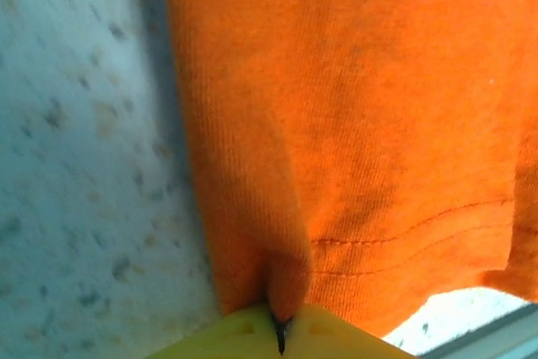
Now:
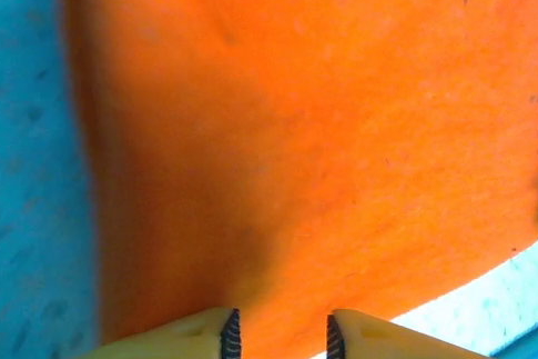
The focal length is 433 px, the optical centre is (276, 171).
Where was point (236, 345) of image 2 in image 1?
on the gripper
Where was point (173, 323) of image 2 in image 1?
on the gripper
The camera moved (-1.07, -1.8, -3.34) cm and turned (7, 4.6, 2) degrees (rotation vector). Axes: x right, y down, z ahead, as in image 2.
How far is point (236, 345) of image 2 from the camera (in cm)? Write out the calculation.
In image 1: it moves with the camera, so can't triangulate
Depth ~ 9.6 cm
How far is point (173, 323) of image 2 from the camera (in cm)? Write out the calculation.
In image 1: it moves with the camera, so can't triangulate
Depth ~ 8.1 cm
